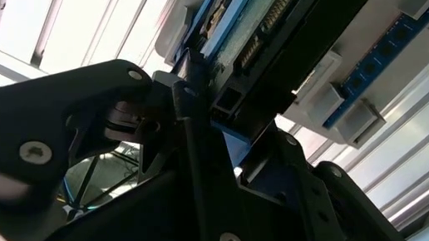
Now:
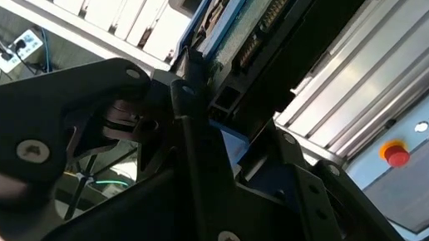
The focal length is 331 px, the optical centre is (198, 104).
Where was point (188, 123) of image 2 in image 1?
on the gripper
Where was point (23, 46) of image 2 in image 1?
hidden
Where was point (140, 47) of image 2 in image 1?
hidden
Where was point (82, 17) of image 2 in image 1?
[37, 64]
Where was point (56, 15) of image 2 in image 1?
out of view
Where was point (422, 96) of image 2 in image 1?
out of view
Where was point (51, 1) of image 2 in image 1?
out of view
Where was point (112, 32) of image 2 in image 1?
hidden
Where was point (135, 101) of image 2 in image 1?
on the gripper
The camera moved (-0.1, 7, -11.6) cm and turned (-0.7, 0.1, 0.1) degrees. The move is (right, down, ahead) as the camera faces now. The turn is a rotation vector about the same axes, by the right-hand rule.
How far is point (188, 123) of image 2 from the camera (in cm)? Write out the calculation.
Same point in image 1: it moves with the camera, so can't triangulate
Depth by eye ≈ 9.5 cm
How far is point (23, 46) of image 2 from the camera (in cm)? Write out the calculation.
Same point in image 1: hidden, so can't triangulate
Depth by eye ≈ 130.2 cm
